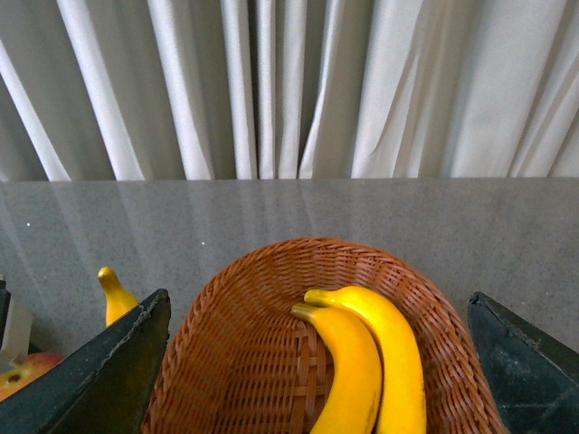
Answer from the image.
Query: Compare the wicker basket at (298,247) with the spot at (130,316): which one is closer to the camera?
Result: The spot at (130,316).
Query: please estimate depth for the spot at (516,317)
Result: 86 mm.
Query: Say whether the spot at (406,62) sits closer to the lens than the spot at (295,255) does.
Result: No.
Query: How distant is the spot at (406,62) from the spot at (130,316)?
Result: 566 mm.
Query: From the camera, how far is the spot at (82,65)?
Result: 566 mm.
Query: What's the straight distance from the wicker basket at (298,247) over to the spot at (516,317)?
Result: 314 mm.
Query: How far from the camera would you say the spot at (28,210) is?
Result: 598 mm.
